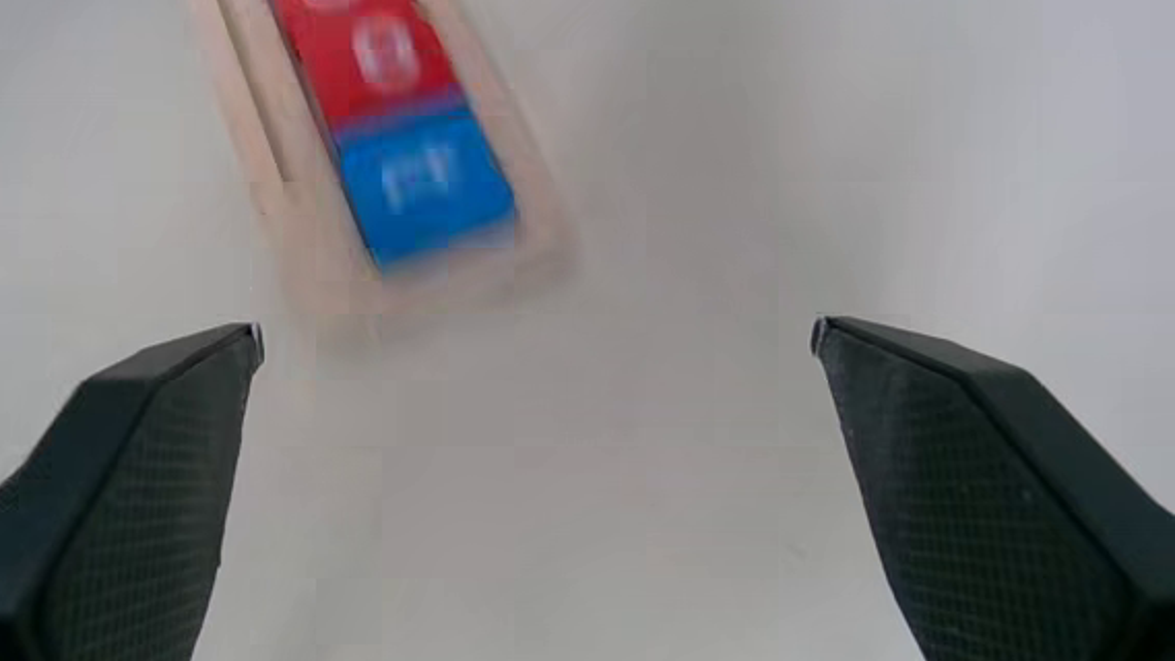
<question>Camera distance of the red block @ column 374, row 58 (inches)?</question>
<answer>7.8 inches</answer>
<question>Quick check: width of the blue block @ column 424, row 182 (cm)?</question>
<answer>3.4 centimetres</answer>
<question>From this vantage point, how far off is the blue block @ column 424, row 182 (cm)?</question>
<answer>18.3 centimetres</answer>
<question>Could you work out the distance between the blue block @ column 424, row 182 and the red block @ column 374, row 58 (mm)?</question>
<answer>37 millimetres</answer>
